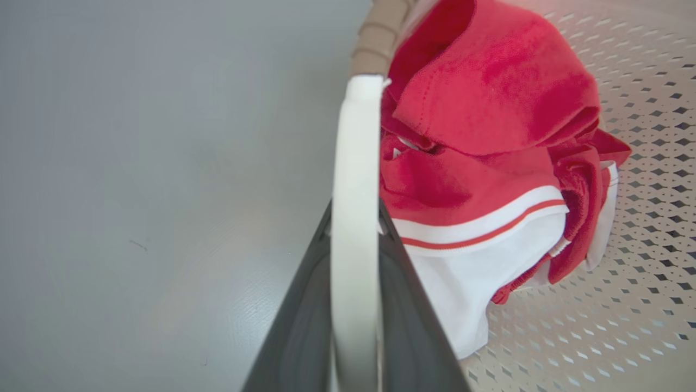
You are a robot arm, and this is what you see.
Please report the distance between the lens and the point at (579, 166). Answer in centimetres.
Somewhere near 17.5cm.
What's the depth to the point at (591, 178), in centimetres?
The camera is 17.6cm from the point at (591, 178).
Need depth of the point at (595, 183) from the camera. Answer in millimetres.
About 175mm from the camera.
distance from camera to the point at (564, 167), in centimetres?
Roughly 17.6cm.
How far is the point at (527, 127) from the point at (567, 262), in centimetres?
It comes to 13.9cm.
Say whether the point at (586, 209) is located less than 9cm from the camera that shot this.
No
